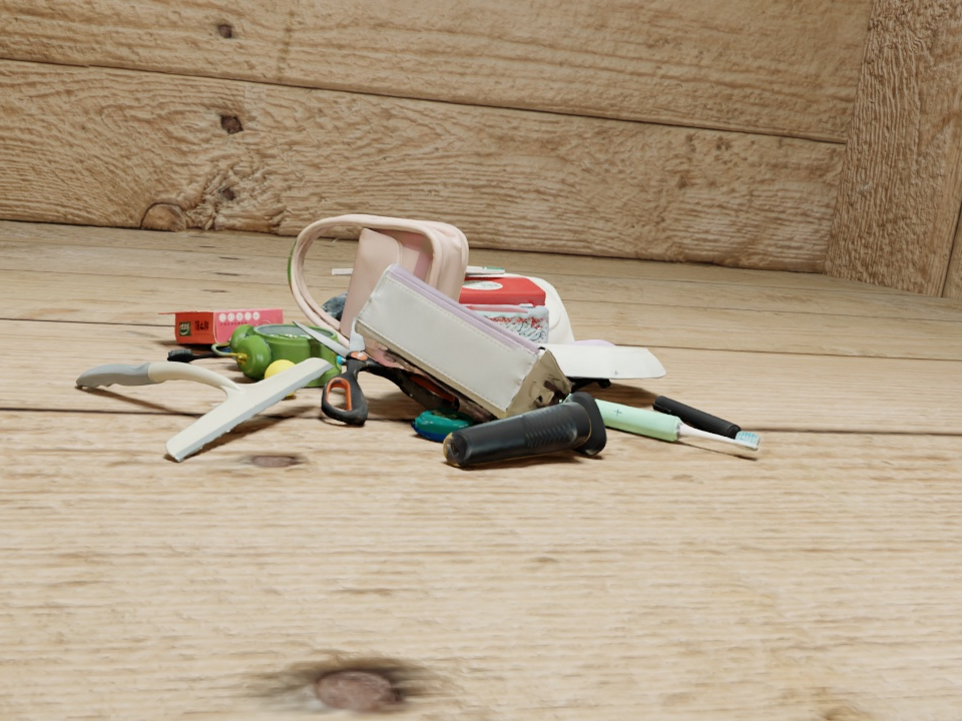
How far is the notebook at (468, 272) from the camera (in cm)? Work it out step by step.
Edges: (330, 271), (505, 271)
Real span across the view ≈ 25.6 cm
Span in the image = 505 − 330 = 175 px
Focal length ≈ 920 px
Distance from the camera = focal length × real span / span in the image = 920 × 25.6 / 175 = 134.6 cm
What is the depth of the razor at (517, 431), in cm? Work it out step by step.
Edges: (443, 442), (606, 426)
Real span across the view ≈ 15.0 cm
Span in the image = √((606 − 443)² + (442 − 426)²) = 164 px
Distance from the camera = focal length × real span / span in the image = 920 × 15.0 / 164 = 84.1 cm
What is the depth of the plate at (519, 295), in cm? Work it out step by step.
Edges: (462, 287), (574, 338)
Real span across the view ≈ 18.4 cm
Span in the image = √((574 − 462)² + (338 − 287)²) = 123 px
Distance from the camera = focal length × real span / span in the image = 920 × 18.4 / 123 = 137.6 cm
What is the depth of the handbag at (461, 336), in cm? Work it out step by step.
Edges: (369, 296), (558, 401)
Real span across the view ≈ 22.4 cm
Span in the image = √((558 − 369)² + (401 − 296)²) = 216 px
Distance from the camera = focal length × real span / span in the image = 920 × 22.4 / 216 = 95.4 cm
